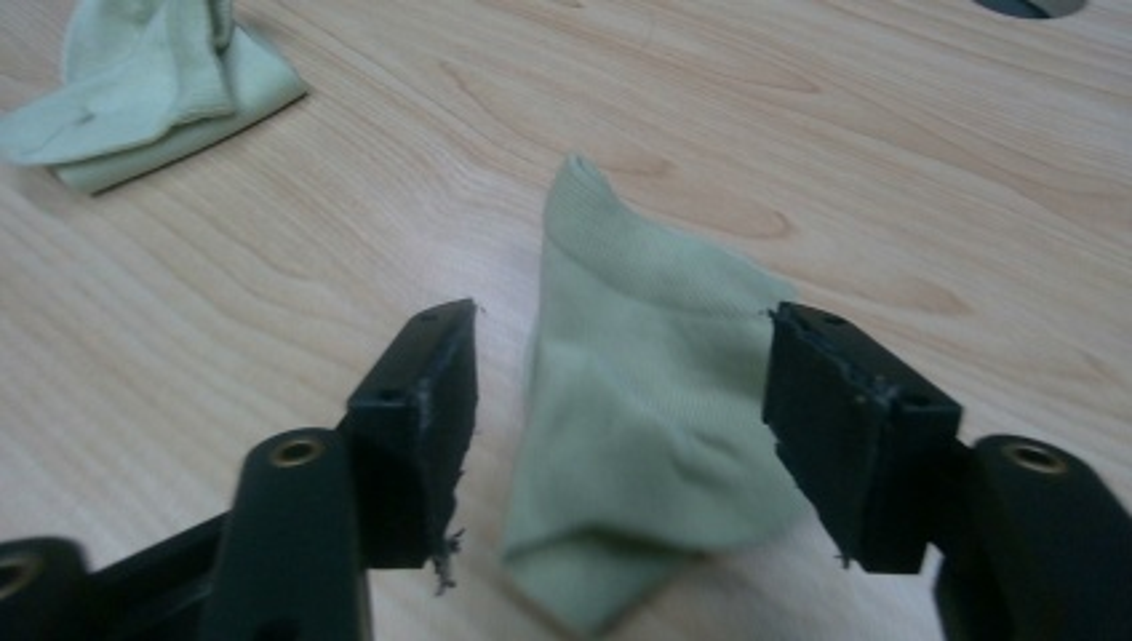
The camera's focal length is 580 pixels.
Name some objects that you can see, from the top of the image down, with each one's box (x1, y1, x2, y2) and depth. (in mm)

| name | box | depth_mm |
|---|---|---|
| light green cloth | [0, 0, 304, 192] | 199 |
| light green cloth | [502, 158, 804, 633] | 133 |

